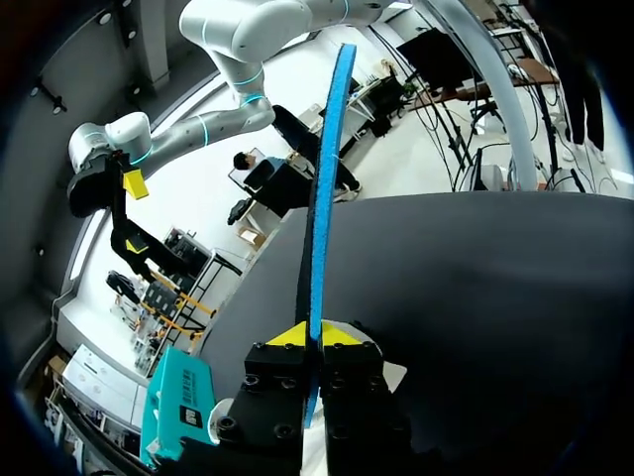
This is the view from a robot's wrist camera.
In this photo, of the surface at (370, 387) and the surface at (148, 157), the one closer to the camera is the surface at (370, 387).
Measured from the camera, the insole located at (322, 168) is 7 centimetres away.
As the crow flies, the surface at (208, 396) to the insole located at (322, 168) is 63 centimetres.
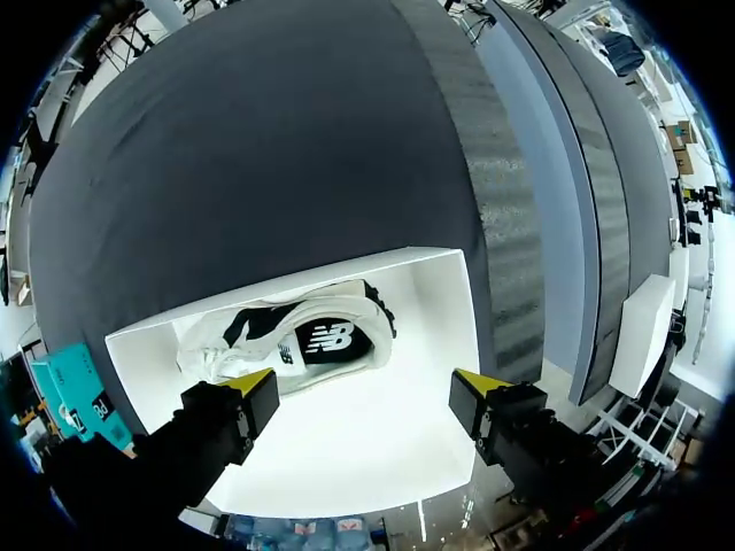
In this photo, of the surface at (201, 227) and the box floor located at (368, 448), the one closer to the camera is the surface at (201, 227).
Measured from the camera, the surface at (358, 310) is 22 centimetres away.
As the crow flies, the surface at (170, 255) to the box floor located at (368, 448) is 44 centimetres.
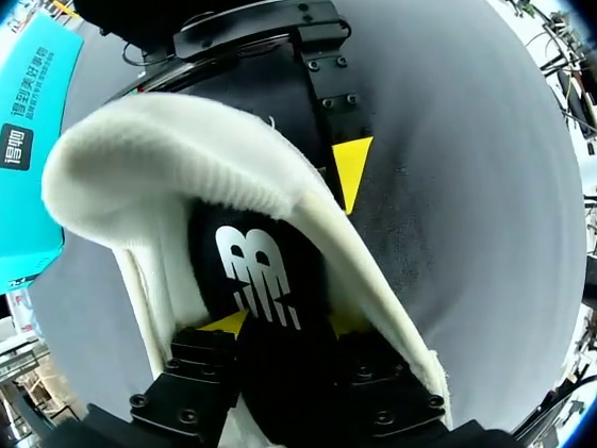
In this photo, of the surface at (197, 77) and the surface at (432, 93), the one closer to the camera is the surface at (197, 77).
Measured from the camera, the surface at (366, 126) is 9 centimetres away.
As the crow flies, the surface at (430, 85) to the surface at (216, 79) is 16 centimetres.
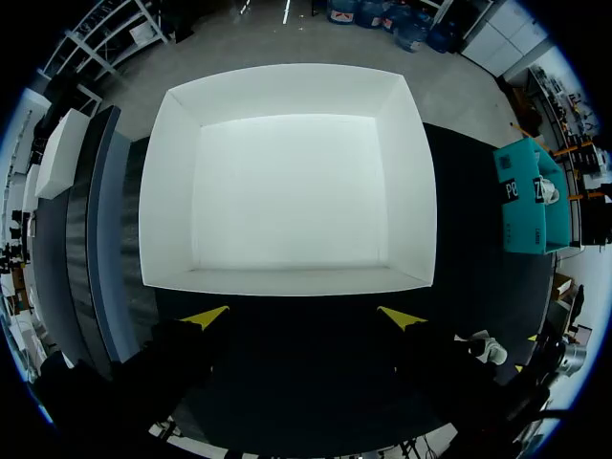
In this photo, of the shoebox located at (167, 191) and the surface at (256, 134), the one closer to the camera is the shoebox located at (167, 191).
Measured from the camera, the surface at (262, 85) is 25 centimetres away.
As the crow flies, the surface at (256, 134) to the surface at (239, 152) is 5 centimetres.
